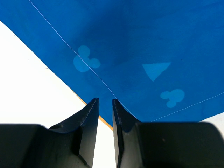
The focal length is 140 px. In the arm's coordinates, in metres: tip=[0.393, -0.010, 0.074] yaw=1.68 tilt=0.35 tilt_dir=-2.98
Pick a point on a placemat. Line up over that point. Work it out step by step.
Placemat: pixel (140, 42)
Going straight down, the gripper lands at: (107, 80)
Error right in the picture ≈ 0.039 m
Error up in the picture ≈ 0.054 m
Picture right, in the arm's axes = (cos(yaw), sin(yaw)) = (cos(1.68), sin(1.68)) = (-0.109, 0.994)
Picture up, in the arm's axes = (-sin(yaw), cos(yaw)) = (-0.994, -0.109)
Move = error right · picture right + error up · picture up = 0.039 · (-0.109, 0.994) + 0.054 · (-0.994, -0.109) = (-0.058, 0.033) m
Target = tip + move = (0.393, -0.010) + (-0.058, 0.033) = (0.335, 0.023) m
Length of the move = √((-0.058)² + 0.033²) = 0.067 m
Lined up to begin with (within 0.02 m)? 0.067 ≥ 0.02, so no
